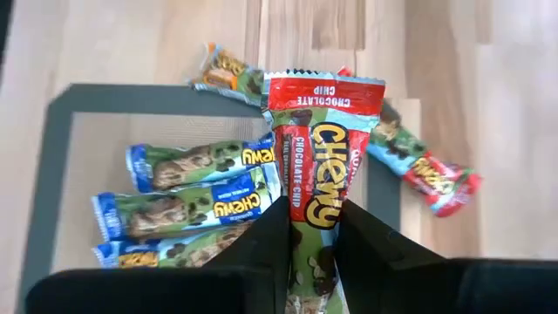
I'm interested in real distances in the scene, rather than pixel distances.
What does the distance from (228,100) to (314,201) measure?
0.531ft

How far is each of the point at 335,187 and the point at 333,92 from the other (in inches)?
1.31

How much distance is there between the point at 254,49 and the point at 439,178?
17.5 cm

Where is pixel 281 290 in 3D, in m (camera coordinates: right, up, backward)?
(-0.001, -0.034, -0.072)

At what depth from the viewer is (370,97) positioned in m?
0.099

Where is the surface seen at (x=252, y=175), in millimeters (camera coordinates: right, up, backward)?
(-22, -13, -203)

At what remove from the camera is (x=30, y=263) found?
0.741ft

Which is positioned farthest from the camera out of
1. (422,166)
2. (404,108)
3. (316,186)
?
(404,108)

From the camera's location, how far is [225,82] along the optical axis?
0.707ft

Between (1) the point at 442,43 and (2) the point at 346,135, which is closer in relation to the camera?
(2) the point at 346,135

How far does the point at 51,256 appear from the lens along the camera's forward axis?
0.739 ft

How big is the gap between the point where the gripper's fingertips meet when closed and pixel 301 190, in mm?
18

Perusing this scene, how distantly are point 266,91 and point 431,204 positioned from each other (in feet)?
0.531

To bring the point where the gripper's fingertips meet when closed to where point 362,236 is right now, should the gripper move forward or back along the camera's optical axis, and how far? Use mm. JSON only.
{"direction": "back", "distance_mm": 38}

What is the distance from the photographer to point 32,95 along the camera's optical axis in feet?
0.802

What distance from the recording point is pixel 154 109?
235 millimetres

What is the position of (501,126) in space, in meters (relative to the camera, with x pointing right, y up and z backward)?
(0.171, 0.024, -0.219)

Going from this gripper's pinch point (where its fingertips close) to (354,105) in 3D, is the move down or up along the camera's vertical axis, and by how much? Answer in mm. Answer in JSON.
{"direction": "up", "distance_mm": 37}

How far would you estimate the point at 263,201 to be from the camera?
0.206m

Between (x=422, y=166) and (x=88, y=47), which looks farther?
(x=88, y=47)

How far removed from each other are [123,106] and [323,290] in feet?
0.736

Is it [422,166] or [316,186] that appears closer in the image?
[316,186]

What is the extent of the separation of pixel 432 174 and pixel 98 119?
0.266 m

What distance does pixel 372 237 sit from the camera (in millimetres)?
69

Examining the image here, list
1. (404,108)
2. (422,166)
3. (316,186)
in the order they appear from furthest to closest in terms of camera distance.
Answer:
(404,108) → (422,166) → (316,186)

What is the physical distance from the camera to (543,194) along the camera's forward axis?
21.2 centimetres

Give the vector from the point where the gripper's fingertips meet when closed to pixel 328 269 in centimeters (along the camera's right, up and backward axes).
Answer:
(0.4, -1.8, 1.6)
